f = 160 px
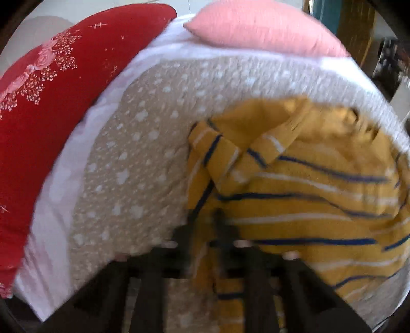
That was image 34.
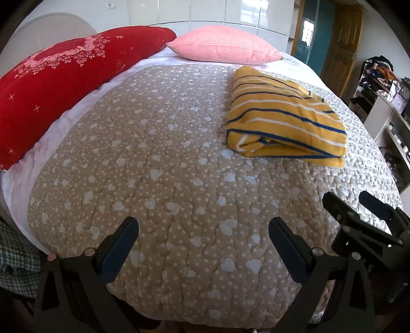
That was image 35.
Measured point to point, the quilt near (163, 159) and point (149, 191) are 4.9 centimetres apart.
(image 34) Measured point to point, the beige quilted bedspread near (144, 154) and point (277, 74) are 28.2 centimetres apart.
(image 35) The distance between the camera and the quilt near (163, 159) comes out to 19.9 centimetres.
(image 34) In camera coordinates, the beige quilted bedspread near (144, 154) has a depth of 17.8 centimetres.
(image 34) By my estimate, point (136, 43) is 30.0 centimetres from the camera.
